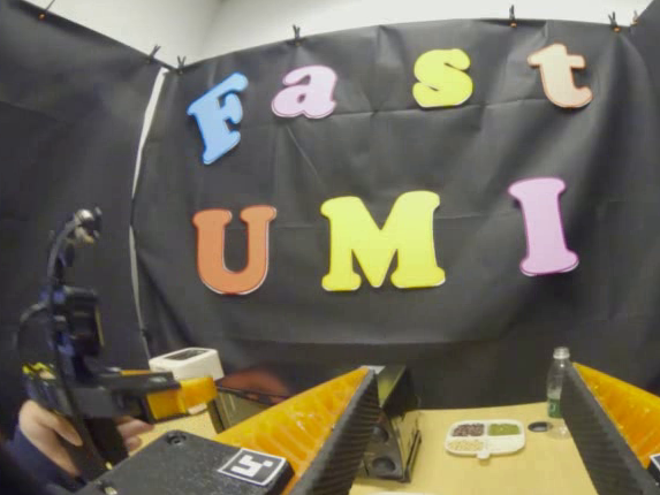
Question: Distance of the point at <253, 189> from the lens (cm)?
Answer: Roughly 117.2 cm

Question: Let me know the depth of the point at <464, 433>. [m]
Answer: Roughly 0.655 m

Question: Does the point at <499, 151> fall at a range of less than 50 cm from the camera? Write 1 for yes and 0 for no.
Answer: 0

